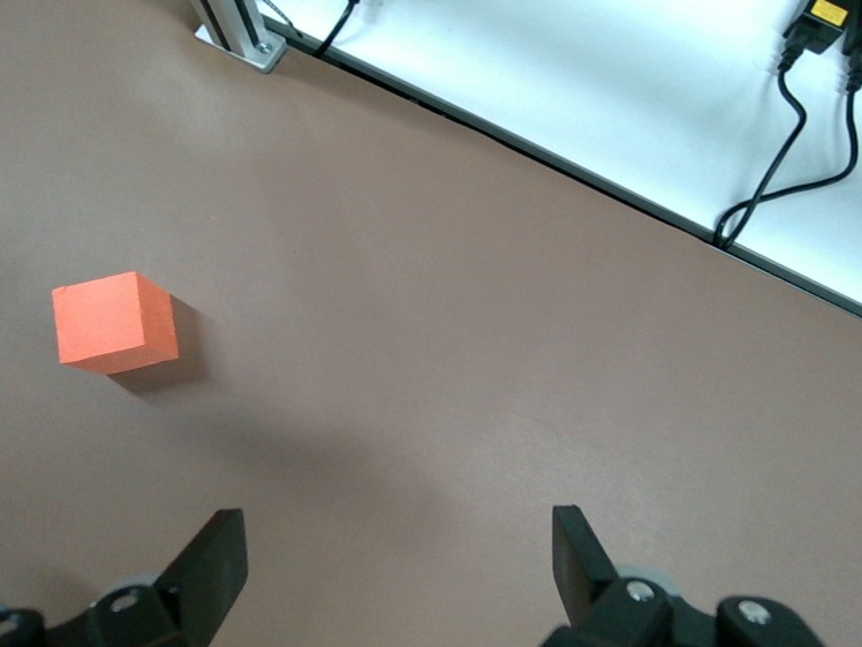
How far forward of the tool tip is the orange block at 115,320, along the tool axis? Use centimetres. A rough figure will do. 23 centimetres
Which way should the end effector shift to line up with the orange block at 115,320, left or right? left
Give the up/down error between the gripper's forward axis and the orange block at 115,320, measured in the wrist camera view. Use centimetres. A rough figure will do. 4 centimetres up
